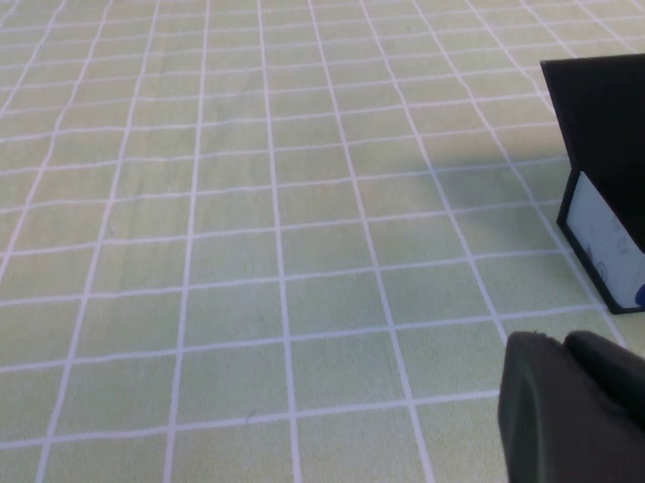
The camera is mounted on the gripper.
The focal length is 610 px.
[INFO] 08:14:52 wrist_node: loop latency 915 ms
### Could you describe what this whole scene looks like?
A pale greenish surface crossed by a grid of light lines fills most of the view. A boxy object with a black top and a greyish side is cut off by the right edge, and a dark, rounded shape, probably part of the gripper, pokes in at the lower right.

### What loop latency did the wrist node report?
915 ms

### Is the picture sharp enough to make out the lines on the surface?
Yes, the pale lines are clear across most of the surface.

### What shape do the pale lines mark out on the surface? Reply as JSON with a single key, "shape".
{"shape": "four-sided grid cells"}

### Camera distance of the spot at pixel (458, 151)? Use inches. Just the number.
15.4

